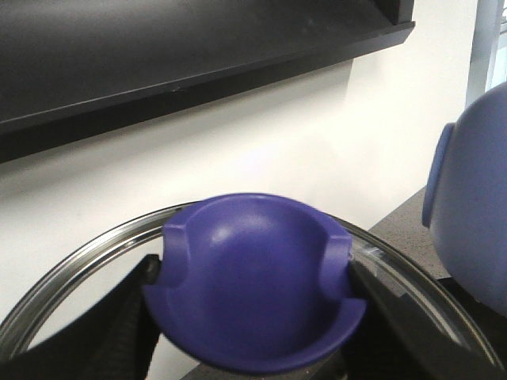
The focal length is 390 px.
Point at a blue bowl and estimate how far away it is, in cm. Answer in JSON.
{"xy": [250, 294], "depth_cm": 11.1}
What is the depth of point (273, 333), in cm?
10.2
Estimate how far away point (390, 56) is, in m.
0.563
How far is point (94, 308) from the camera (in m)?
0.083
